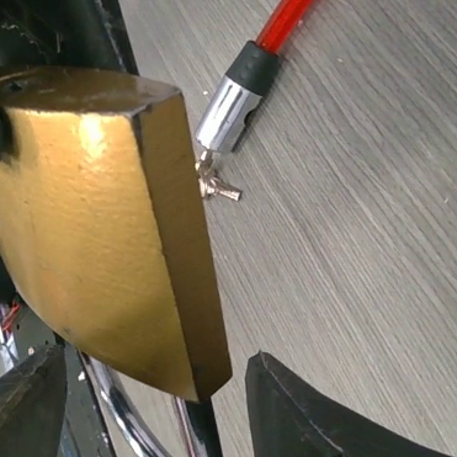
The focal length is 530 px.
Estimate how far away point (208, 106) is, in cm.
30.8
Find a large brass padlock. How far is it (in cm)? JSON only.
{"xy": [89, 197], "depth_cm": 7.4}
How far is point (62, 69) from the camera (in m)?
0.09
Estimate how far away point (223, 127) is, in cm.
30.3
